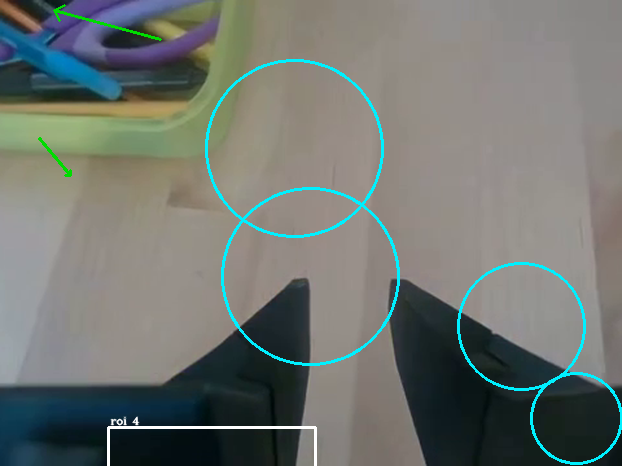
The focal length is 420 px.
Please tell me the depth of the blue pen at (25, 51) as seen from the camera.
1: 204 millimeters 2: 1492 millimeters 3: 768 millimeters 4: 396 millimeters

1

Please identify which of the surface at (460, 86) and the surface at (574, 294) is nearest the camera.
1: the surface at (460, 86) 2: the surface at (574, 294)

2

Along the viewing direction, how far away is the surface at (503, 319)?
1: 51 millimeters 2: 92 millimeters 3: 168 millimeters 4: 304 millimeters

3

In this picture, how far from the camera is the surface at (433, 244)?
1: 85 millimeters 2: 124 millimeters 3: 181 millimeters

3

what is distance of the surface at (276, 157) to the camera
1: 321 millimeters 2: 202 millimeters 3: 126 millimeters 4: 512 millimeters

2

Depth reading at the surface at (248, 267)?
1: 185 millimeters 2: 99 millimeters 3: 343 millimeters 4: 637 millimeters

1

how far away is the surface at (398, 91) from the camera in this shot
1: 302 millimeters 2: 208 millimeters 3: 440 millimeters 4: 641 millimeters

2

